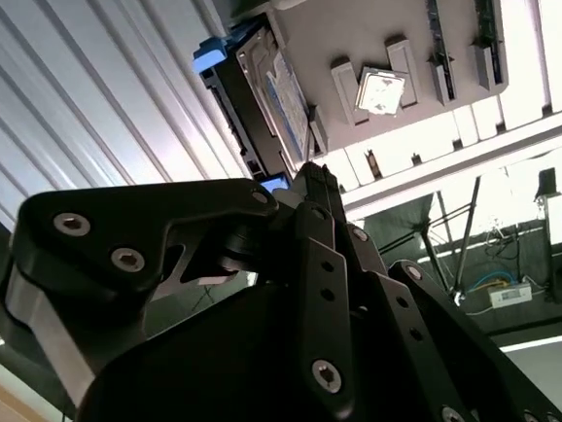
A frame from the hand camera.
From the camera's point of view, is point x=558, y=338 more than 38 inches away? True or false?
true
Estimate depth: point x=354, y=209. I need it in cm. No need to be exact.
41 centimeters
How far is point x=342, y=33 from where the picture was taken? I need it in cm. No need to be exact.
31 centimeters
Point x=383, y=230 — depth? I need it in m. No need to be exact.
1.41 meters
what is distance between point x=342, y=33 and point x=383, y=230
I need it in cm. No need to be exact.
117 centimeters
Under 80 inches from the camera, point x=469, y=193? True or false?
true
